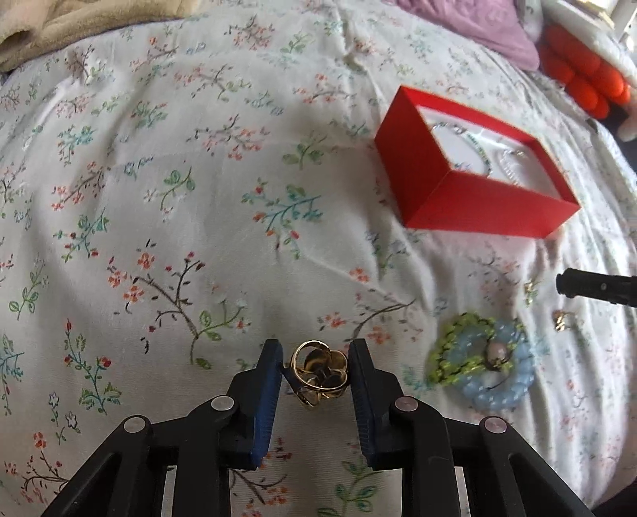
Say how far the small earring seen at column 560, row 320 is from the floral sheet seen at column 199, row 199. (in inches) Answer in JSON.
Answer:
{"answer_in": 11.9}
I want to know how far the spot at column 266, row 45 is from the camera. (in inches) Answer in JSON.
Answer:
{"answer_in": 10.2}
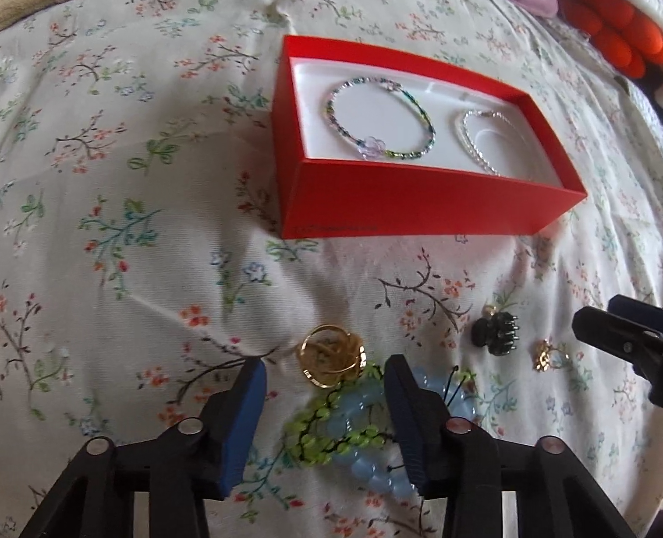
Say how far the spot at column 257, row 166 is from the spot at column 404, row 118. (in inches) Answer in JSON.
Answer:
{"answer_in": 3.2}
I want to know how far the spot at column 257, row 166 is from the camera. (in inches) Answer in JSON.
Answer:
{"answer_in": 6.2}
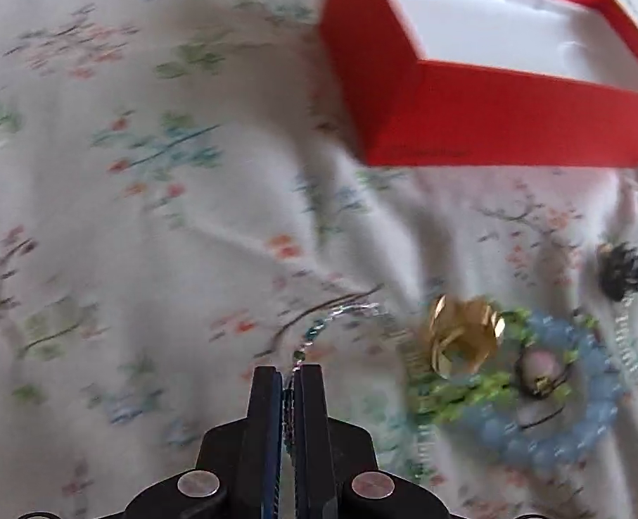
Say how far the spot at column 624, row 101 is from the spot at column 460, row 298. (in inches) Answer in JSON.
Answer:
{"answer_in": 4.8}
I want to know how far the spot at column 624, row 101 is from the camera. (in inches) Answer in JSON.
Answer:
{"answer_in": 7.7}
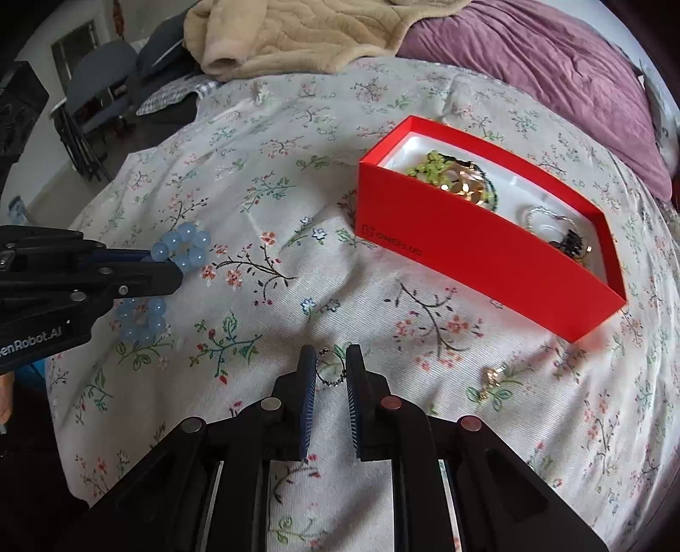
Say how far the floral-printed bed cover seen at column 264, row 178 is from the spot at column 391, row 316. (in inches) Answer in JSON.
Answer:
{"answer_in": 6.1}
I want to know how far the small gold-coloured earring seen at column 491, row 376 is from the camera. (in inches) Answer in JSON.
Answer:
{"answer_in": 4.6}
